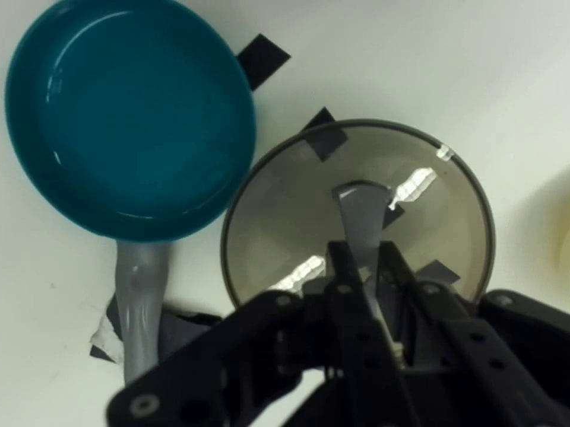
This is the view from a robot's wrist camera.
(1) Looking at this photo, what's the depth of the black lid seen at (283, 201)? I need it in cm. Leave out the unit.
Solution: 18.4
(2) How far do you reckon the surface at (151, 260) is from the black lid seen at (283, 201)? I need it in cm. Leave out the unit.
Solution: 9.3
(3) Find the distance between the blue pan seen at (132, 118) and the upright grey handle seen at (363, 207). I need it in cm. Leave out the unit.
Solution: 12.5
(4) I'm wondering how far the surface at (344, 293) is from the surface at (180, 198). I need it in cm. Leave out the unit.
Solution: 13.1
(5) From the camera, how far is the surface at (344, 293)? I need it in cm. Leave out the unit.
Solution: 12.5
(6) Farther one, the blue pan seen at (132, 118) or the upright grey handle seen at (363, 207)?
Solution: blue pan
